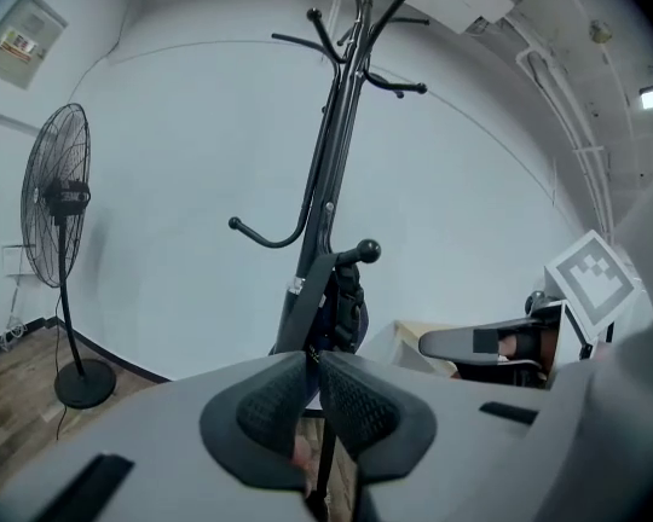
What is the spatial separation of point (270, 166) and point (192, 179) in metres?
0.40

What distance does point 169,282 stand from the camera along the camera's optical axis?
0.77m

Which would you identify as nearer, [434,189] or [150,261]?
[150,261]

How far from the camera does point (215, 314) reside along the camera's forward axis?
2.752ft

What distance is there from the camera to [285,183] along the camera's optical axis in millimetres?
816

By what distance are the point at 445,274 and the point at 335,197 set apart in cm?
110.5

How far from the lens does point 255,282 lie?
0.85 meters

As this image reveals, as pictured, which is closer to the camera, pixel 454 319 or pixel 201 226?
pixel 201 226

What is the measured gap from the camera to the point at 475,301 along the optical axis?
1172mm

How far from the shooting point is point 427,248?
1.01 metres

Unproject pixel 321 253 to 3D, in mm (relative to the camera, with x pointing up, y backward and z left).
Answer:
(11, -264, 8)

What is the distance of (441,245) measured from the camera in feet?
3.38

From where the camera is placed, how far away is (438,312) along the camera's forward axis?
1096mm

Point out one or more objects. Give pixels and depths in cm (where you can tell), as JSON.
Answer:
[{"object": "backpack", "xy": [346, 307]}, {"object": "coat rack", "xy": [325, 198], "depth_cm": 26.1}]

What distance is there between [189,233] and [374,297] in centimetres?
102.1

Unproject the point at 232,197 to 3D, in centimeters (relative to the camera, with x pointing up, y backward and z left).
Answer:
(30.5, -77.7, 44.0)

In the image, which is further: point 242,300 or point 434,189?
point 434,189

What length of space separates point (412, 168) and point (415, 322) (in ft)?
3.00
